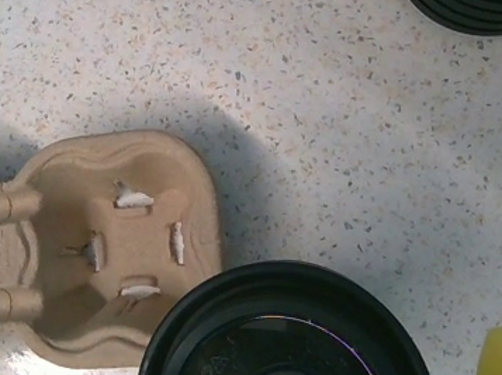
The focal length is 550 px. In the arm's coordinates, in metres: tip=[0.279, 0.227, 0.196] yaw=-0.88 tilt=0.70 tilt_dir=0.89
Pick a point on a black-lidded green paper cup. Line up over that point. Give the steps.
Black-lidded green paper cup: at (318, 350)
Spot straight below the gripper: (255, 323)
Offset right in the picture ≈ 0.017 m
Offset up in the picture ≈ -0.008 m
Picture right, in the arm's axes = (cos(yaw), sin(yaw)) = (cos(-0.88), sin(-0.88)) = (0.637, -0.771)
Picture up, in the arm's axes = (-sin(yaw), cos(yaw)) = (0.771, 0.637)
Move = offset right · picture right + offset up · picture up = 0.017 · (0.637, -0.771) + (-0.008) · (0.771, 0.637) = (0.005, -0.018) m
New position = tip + move = (0.279, 0.227) + (0.005, -0.018) = (0.284, 0.209) m
Length of the move = √(0.005² + (-0.018)²) = 0.019 m
Lined up already (within 0.02 m)? 0.019 < 0.02, so yes
